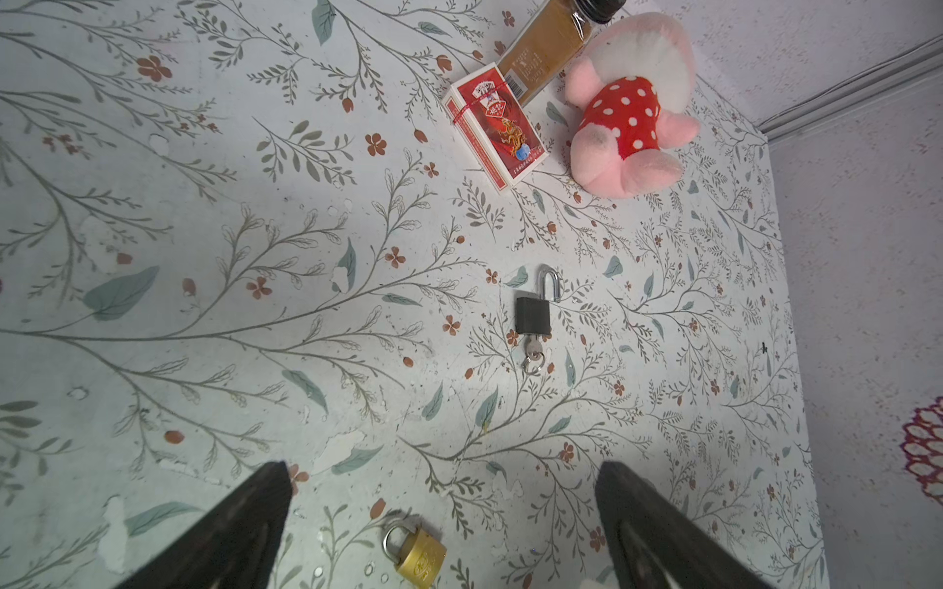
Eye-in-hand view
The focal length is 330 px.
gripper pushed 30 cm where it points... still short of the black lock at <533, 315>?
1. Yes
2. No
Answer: 2
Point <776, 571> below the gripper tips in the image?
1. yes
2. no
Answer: 1
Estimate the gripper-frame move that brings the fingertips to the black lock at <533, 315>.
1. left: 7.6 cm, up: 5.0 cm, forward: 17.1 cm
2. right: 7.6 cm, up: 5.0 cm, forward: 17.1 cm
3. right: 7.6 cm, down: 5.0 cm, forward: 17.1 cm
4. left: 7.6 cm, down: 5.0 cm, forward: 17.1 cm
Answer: 3
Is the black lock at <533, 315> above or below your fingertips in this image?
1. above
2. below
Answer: 1
